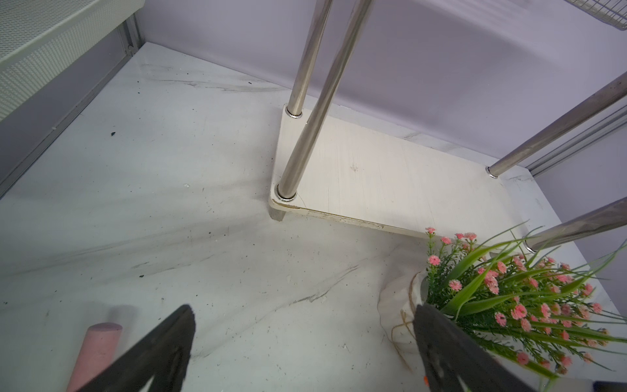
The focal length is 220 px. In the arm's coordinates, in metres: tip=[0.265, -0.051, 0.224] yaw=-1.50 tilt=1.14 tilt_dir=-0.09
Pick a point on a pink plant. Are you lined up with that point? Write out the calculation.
Pink plant: pixel (456, 285)
Going straight down, the gripper lands at: (252, 350)
Error right in the picture: about 0.170 m
Error up in the picture: about 0.043 m
Picture right, in the arm's axes = (cos(yaw), sin(yaw)) = (cos(-1.50), sin(-1.50)) = (0.071, -0.997)
Picture up, in the arm's axes = (-sin(yaw), cos(yaw)) = (0.997, 0.071)
Move = error right * picture right + error up * picture up = 0.170 * (0.071, -0.997) + 0.043 * (0.997, 0.071) = (0.055, -0.166) m
Target = tip + move = (0.265, -0.051) + (0.055, -0.166) = (0.320, -0.217) m
Length of the move = sqrt(0.055^2 + (-0.166)^2) = 0.175 m
Lined up (within 0.02 m)? 0.175 >= 0.02, so no
